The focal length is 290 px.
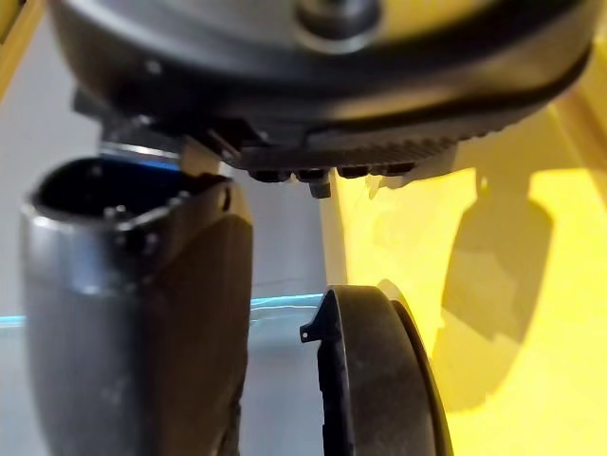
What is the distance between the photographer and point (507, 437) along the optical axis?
9.5cm

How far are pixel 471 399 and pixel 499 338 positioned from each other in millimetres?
33

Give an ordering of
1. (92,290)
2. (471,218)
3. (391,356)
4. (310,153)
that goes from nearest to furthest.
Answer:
(92,290) < (310,153) < (471,218) < (391,356)

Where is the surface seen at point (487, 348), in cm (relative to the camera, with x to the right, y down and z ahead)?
(6.4, 4.1, 10.4)

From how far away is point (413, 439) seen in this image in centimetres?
12.2

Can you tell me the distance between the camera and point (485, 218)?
104 mm

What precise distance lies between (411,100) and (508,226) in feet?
0.219

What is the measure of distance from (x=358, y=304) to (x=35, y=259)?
149 mm

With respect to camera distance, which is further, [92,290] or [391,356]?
[391,356]

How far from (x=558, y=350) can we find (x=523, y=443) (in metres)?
0.035

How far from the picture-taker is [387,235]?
0.195 m

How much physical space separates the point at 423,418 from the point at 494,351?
0.049m

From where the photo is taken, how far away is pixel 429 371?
0.466ft

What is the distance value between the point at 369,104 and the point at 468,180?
3.12 inches

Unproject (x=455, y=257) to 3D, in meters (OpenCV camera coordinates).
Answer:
(0.061, 0.010, 0.122)

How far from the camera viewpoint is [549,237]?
0.080 meters

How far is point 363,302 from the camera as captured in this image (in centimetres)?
17.1

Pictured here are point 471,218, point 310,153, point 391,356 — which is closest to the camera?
point 310,153

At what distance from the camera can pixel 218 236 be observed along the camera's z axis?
0.062 meters

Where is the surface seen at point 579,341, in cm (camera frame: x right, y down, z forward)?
(6.9, 2.7, 7.2)

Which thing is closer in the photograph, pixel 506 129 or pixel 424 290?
pixel 506 129

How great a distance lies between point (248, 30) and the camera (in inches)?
1.69
